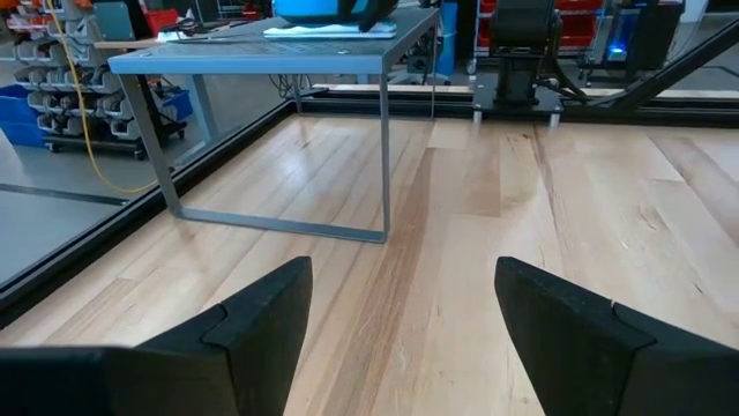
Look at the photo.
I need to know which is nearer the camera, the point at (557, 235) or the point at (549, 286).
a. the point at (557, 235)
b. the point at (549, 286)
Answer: b
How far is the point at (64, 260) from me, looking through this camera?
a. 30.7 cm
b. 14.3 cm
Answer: a
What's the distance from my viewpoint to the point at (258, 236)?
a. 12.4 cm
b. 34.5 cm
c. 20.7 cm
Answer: b
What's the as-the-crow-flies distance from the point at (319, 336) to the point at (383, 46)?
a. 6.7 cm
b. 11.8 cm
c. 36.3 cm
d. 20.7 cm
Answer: d
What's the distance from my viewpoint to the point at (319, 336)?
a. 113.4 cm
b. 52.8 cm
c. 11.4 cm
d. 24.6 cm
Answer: d
